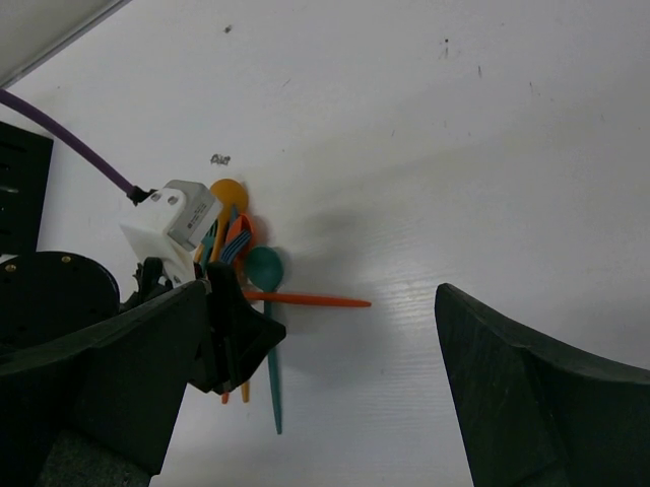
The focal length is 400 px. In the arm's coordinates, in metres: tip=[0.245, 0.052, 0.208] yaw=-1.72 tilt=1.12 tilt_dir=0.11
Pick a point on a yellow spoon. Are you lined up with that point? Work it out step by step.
Yellow spoon: pixel (229, 192)
Where the gripper would land if lowered straight down: (442, 305)
Offset right in the picture ≈ -0.207 m
Offset up in the picture ≈ 0.117 m
Picture right, in the arm's axes = (cos(yaw), sin(yaw)) = (cos(-1.72), sin(-1.72)) = (-0.149, -0.989)
Picture up, in the arm's axes = (-sin(yaw), cos(yaw)) = (0.989, -0.149)
Move = offset right · picture right + offset up · picture up = -0.207 · (-0.149, -0.989) + 0.117 · (0.989, -0.149) = (0.147, 0.187) m
Goal = tip + move = (0.245, 0.052) + (0.147, 0.187) = (0.392, 0.239) m
Distance to move = √(0.147² + 0.187²) = 0.238 m
Lined up (within 0.02 m)? 0.238 ≥ 0.02, so no
